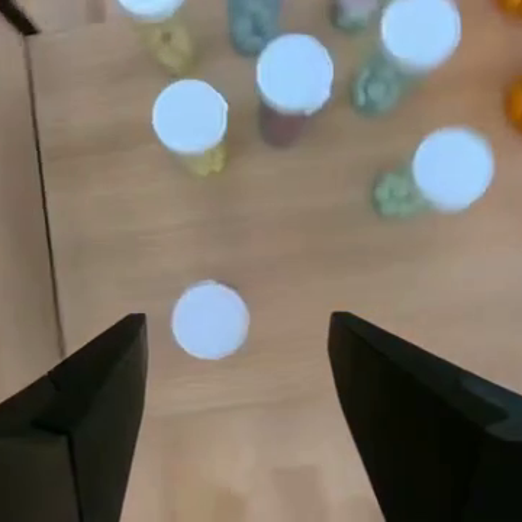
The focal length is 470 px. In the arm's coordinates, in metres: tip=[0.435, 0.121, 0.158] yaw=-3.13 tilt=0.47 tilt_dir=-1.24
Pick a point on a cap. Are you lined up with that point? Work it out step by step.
Cap: pixel (212, 312)
Spot straight below the gripper: (264, 317)
Offset right in the picture ≈ -0.016 m
Offset up in the picture ≈ 0.004 m
Picture right, in the arm's axes = (cos(yaw), sin(yaw)) = (cos(-3.13), sin(-3.13)) = (-1.000, -0.012)
Picture up, in the arm's axes = (-sin(yaw), cos(yaw)) = (0.012, -1.000)
Move = offset right · picture right + offset up · picture up = -0.016 · (-1.000, -0.012) + 0.004 · (0.012, -1.000) = (0.016, -0.004) m
New position = tip + move = (0.435, 0.121) + (0.016, -0.004) = (0.451, 0.117) m
Distance to move = √(0.016² + (-0.004)²) = 0.016 m
Lined up (within 0.02 m)? 0.016 < 0.02, so yes
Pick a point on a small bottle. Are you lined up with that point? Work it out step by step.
Small bottle: pixel (296, 63)
Spot straight below the gripper: (264, 317)
Offset right in the picture ≈ 0.014 m
Offset up in the picture ≈ 0.091 m
Picture right, in the arm's axes = (cos(yaw), sin(yaw)) = (cos(-3.13), sin(-3.13)) = (-1.000, -0.012)
Picture up, in the arm's axes = (-sin(yaw), cos(yaw)) = (0.012, -1.000)
Move = offset right · picture right + offset up · picture up = 0.014 · (-1.000, -0.012) + 0.091 · (0.012, -1.000) = (-0.013, -0.091) m
New position = tip + move = (0.435, 0.121) + (-0.013, -0.091) = (0.422, 0.030) m
Distance to move = √((-0.013)² + (-0.091)²) = 0.092 m
Lined up (within 0.02 m)? 0.092 ≥ 0.02, so no
